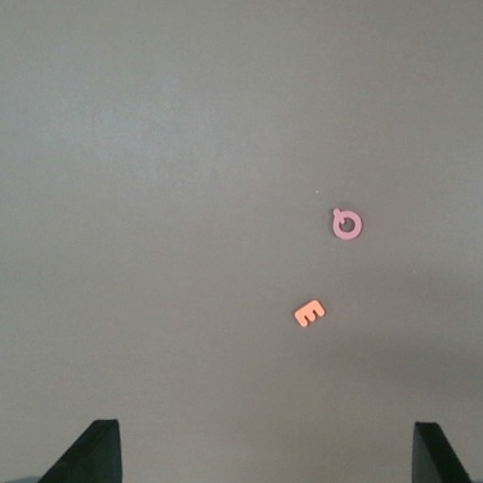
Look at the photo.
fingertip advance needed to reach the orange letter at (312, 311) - 42 cm.
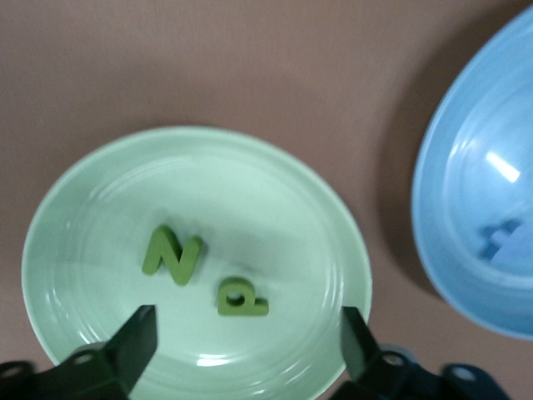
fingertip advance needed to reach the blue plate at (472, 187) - 3 cm.
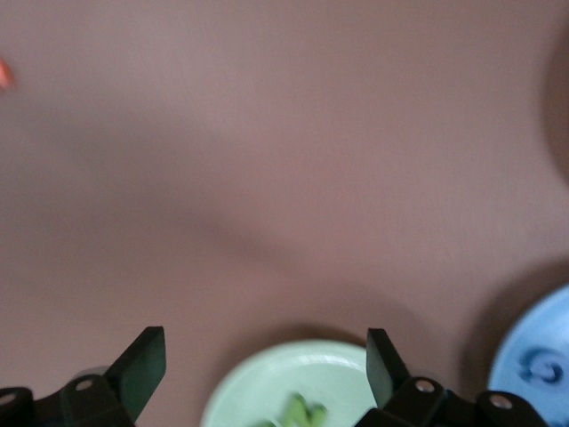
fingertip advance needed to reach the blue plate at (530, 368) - 9 cm.
